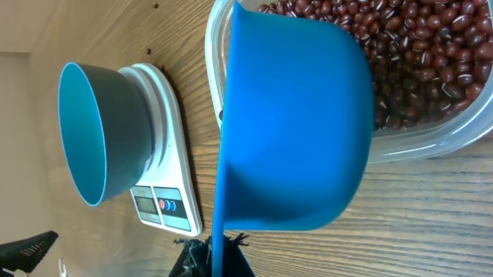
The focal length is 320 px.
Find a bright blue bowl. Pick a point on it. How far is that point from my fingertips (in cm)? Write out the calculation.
Where the fingertips would meet: at (219, 257), depth ≈ 9.5 cm
Bright blue bowl: at (102, 110), depth ≈ 30.7 cm
Forward = object depth - fingertip depth = 30.7 - 9.5 = 21.2 cm
Right of the fingertips ≈ -11.2 cm
Down from the fingertips ≈ -6.3 cm
Straight-line distance = √(forward² + right² + down²) = √(21.2² + (-11.2)² + (-6.3)²) = 24.8 cm
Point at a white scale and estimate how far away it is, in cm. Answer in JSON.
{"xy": [164, 199], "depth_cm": 40.8}
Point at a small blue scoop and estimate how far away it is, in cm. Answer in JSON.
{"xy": [296, 131], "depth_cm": 9.6}
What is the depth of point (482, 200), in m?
0.171
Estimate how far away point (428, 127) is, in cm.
14.3
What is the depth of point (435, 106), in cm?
14.2
